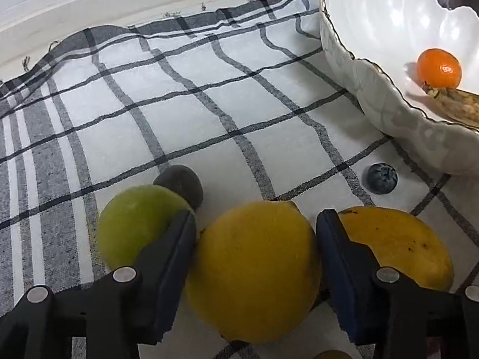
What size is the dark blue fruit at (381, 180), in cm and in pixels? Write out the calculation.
Actual size ≈ 2.0 cm
Edges: (381, 162), (381, 194)
Size in the image = 194 - 162 = 32 px
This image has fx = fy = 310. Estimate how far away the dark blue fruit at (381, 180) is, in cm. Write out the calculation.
Distance = focal length * actual size / size in the image = 310 * 2.0 / 32 = 19.4 cm
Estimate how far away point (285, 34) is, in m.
0.322
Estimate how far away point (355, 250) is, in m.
0.092
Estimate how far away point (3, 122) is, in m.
0.209
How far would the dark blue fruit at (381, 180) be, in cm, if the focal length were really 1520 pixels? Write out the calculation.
Distance = focal length * actual size / size in the image = 1520 * 2.0 / 32 = 95.0 cm
